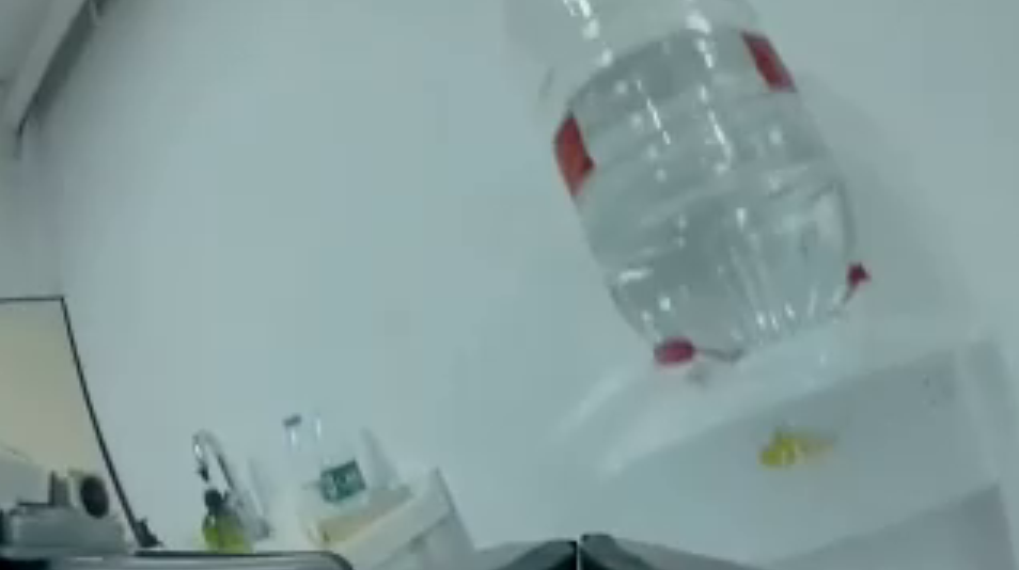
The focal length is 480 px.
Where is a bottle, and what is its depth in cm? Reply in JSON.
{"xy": [703, 155], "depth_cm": 35.7}
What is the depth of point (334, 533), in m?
0.614
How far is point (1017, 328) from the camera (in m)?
0.520
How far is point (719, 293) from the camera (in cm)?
37.3
